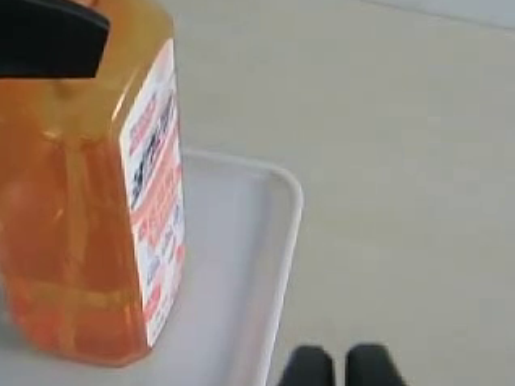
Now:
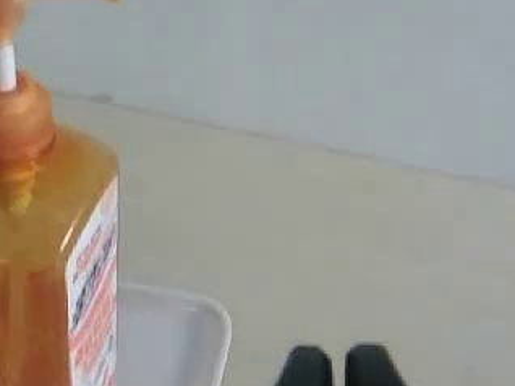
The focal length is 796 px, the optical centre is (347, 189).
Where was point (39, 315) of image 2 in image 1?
[95, 190]
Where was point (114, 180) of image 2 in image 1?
[168, 43]
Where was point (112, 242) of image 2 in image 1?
[171, 110]
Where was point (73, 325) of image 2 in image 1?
[133, 199]
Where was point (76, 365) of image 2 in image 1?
[140, 239]
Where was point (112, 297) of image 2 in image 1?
[175, 168]
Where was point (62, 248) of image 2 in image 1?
[114, 118]
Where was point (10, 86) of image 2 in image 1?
out of view
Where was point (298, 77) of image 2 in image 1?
out of view
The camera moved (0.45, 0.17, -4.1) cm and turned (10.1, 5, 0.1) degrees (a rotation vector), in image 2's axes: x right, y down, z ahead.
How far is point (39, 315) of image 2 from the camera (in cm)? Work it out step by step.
In image 1: (95, 190)
Lens distortion: small
With the camera's turn undone = (95, 190) rotated by (-10.1, -5, -0.1) degrees = (11, 335)
Disparity in x = 11 - 39 = -28 px
Pixels from centre = 11 - 347 = -336 px
Depth = (focal length * move right - pixels from centre * move ahead) / disparity = (796 * 0.45 - (-336) * (-4.1)) / (-28) = (358.2 - 1377.6) / (-28) = -1019.4 / (-28) = 36.4 cm
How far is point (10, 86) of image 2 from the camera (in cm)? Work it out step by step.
In image 1: out of view, so can't triangulate
Depth by eye: about 32.5 cm
